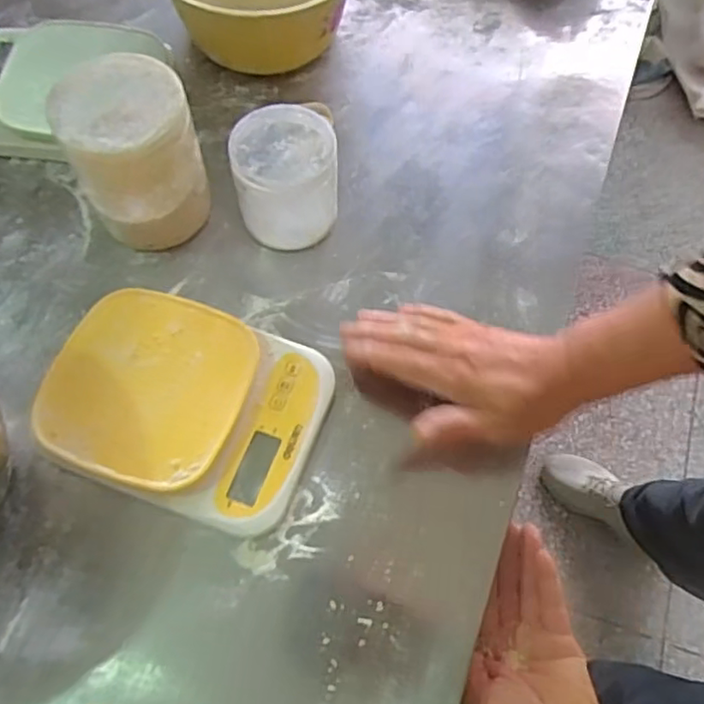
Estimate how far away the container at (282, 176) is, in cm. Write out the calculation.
Opposite edges: (282, 103), (282, 251)
Physical span ≈ 12.4 cm
Apparent span = 251 - 103 = 148 px
Focal length ≈ 630 px
Distance = focal length · physical span / apparent span = 630 · 12.4 / 148 = 52.8 cm
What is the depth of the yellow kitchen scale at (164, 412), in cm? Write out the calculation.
Opposite edges: (55, 357), (307, 458)
Physical span ≈ 20.3 cm
Apparent span = √((307 - 55)² + (458 - 357)²) = 271 px
Distance = focal length · physical span / apparent span = 630 · 20.3 / 271 = 47.2 cm
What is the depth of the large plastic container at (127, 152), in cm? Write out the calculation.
Opposite edges: (100, 56), (164, 250)
Physical span ≈ 16.5 cm
Apparent span = √((164 - 100)² + (250 - 56)²) = 204 px
Distance = focal length · physical span / apparent span = 630 · 16.5 / 204 = 51.0 cm
